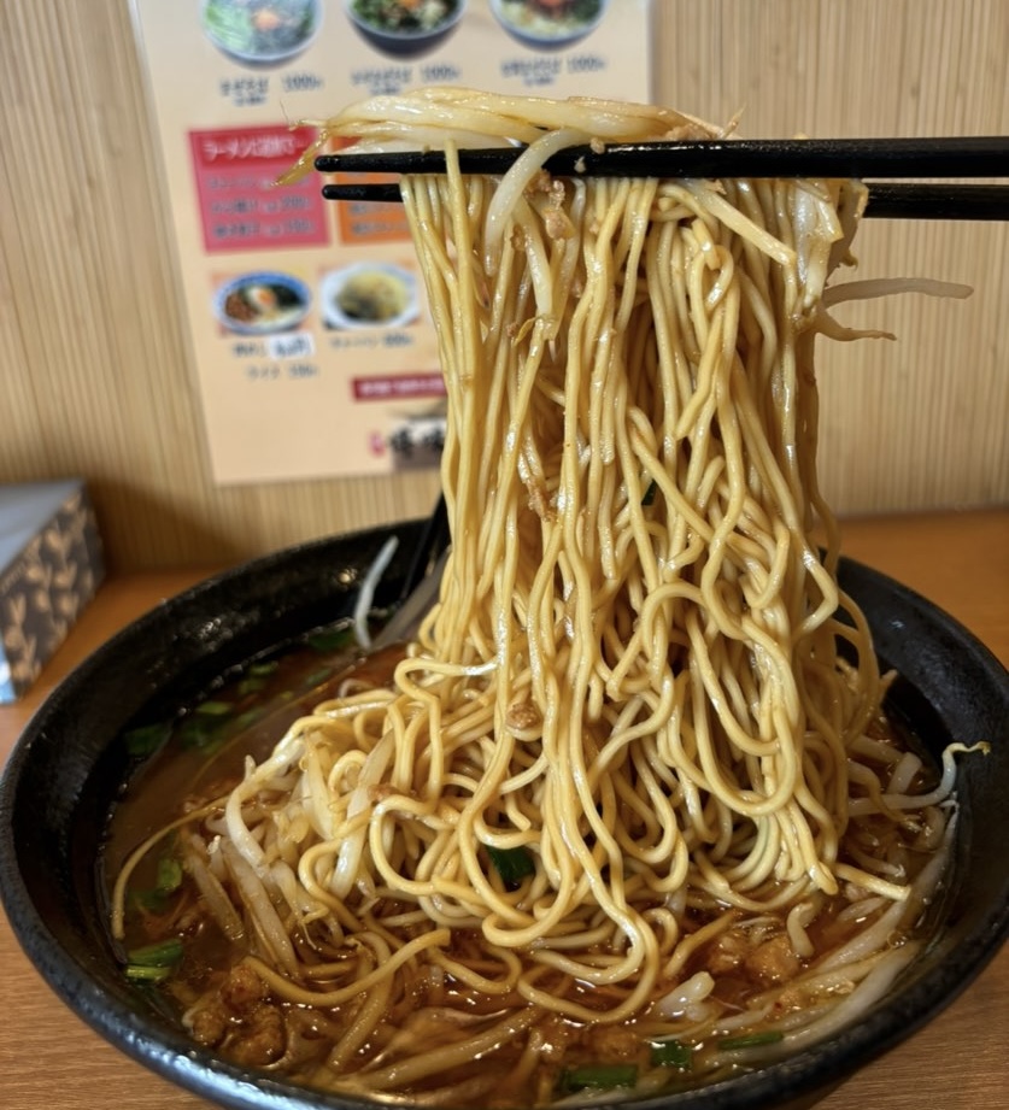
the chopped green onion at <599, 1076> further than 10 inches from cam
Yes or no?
Yes.
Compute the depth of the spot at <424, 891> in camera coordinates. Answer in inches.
15.2 inches.
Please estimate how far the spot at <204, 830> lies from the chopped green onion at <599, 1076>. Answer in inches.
5.2 inches.
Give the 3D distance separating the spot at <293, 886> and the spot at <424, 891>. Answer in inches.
1.4 inches.
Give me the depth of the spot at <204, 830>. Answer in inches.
16.7 inches.
